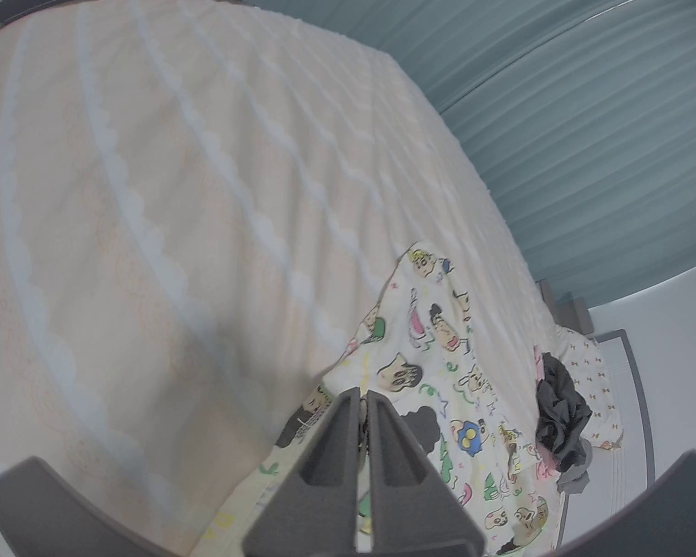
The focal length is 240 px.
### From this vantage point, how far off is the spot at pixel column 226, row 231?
15.0 centimetres

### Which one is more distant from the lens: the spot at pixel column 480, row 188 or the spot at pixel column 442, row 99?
the spot at pixel column 442, row 99

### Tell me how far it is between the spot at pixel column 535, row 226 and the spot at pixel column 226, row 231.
158.8 centimetres

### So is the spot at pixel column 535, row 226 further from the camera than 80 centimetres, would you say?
yes

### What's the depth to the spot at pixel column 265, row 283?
15.7 centimetres

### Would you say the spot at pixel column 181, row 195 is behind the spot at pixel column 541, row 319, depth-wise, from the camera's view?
no

